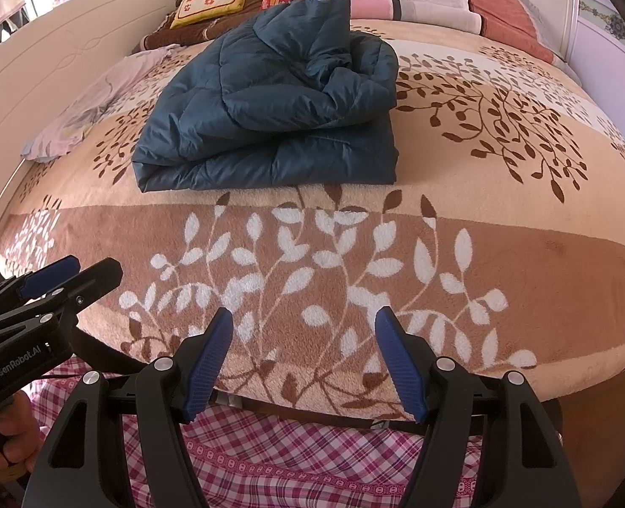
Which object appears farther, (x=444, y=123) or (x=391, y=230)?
(x=444, y=123)

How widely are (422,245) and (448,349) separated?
0.286ft

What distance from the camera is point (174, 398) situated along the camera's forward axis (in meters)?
0.061

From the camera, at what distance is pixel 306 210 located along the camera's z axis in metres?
0.234

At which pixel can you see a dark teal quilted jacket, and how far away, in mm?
(274, 110), 174 mm

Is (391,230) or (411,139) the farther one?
(411,139)

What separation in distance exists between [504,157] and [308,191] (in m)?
0.247

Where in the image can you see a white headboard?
[51,68]

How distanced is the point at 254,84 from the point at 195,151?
0.079 meters

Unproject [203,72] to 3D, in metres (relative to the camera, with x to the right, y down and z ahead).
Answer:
(-0.116, -0.197, 0.216)

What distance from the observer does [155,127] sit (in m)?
0.199

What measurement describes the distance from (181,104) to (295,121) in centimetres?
11.8

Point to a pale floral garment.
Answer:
(89,101)

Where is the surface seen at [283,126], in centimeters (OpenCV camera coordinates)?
(-2.2, -10.0, 18.6)

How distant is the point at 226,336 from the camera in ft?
0.349

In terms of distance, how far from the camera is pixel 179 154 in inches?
8.11

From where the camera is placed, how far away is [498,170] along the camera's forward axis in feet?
0.765

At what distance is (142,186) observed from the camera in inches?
9.17

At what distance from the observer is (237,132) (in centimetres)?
19.2

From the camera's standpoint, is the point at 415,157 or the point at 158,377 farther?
the point at 415,157
